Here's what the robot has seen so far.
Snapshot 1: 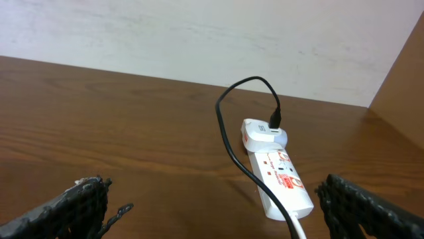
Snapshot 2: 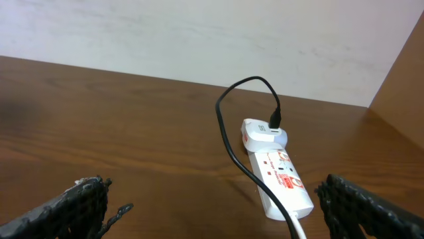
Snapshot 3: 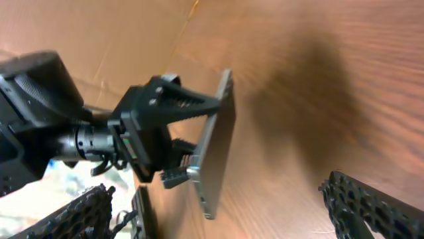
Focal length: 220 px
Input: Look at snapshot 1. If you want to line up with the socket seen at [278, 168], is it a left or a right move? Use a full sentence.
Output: In the photo, the socket seen at [278, 168] is found to the right of the gripper.
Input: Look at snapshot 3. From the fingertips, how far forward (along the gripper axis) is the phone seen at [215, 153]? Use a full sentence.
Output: For the fingertips to be even with the phone seen at [215, 153], the arm must advance 3.8 inches.
